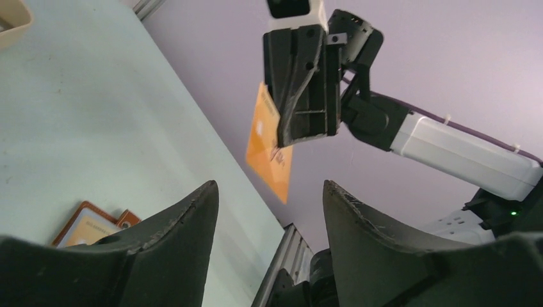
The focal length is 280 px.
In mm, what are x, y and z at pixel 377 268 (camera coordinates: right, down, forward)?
(27, 29, 70)

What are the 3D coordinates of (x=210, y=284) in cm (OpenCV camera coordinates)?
(-8.5, 17.7, 37.3)

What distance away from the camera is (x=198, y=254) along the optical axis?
106 mm

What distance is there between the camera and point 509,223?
13.53 inches

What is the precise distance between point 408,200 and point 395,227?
68.0 centimetres

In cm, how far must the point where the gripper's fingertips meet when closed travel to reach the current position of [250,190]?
52.5

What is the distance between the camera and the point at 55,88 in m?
0.345

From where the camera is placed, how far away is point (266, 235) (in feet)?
1.964

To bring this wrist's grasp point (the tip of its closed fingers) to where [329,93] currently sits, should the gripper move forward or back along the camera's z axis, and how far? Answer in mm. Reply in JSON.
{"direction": "forward", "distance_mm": 107}

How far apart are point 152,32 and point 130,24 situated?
0.124 m

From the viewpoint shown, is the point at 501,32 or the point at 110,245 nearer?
the point at 110,245

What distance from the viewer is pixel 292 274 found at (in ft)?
1.934

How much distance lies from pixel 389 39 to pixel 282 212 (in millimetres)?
511

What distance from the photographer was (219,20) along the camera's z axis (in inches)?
28.26

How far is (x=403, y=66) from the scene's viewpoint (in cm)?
63.7

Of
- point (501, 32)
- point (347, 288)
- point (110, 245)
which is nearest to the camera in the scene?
point (110, 245)

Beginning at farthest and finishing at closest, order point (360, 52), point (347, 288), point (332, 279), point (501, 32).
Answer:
point (501, 32)
point (332, 279)
point (360, 52)
point (347, 288)

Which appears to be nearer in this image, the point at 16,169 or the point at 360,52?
the point at 16,169

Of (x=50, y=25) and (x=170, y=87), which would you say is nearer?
(x=50, y=25)

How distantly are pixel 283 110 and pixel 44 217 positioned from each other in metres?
0.239

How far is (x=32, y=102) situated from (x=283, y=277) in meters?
0.471

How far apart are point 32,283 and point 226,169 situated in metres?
0.595

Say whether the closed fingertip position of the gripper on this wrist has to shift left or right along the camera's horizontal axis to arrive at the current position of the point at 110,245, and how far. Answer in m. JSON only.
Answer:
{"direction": "left", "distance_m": 0.037}

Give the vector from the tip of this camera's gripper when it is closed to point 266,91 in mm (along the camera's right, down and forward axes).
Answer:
(-3, -56, 20)

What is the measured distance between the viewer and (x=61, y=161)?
29.5cm

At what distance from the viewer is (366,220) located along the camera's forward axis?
89 mm

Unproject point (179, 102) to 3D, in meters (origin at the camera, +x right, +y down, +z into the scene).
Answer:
(-0.211, -0.118, 0.622)
